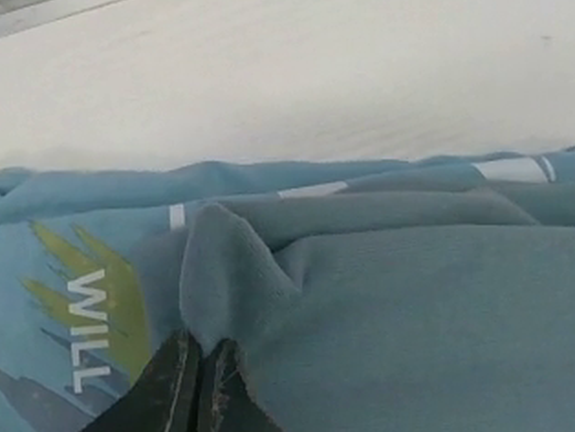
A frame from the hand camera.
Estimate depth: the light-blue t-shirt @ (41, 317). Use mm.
about 219 millimeters
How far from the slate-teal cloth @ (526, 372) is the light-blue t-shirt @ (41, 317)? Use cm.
about 14.9 centimeters
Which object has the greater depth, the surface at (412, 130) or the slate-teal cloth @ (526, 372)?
the surface at (412, 130)
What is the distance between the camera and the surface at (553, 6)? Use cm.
about 26.3 centimeters
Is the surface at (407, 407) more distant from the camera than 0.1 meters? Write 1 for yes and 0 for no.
1
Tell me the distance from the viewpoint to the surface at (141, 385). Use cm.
about 10.8 centimeters
